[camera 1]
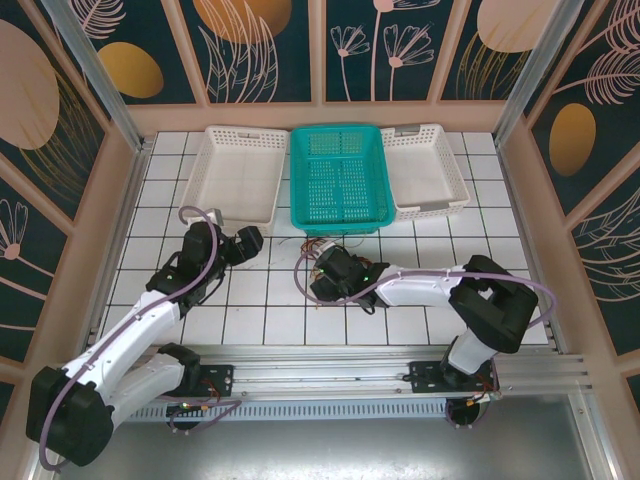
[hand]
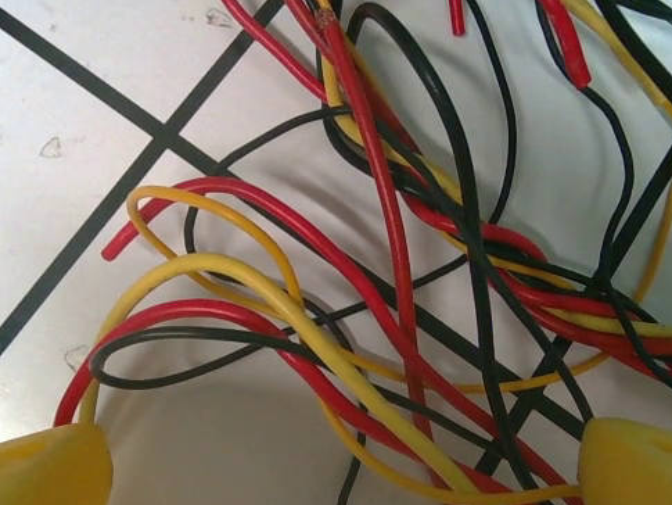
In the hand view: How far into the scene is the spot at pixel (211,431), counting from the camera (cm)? Roughly 11.5 cm
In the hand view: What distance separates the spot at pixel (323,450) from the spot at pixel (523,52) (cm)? Roughly 10.4 cm
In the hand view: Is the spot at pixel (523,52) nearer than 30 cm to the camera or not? Yes
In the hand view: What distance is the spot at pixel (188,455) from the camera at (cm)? Roughly 11.4 cm
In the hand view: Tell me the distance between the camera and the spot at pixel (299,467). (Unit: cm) Roughly 11.5 cm
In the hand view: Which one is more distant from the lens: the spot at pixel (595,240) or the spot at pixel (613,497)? The spot at pixel (595,240)
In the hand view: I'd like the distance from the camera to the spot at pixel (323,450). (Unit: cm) Roughly 11.6 cm
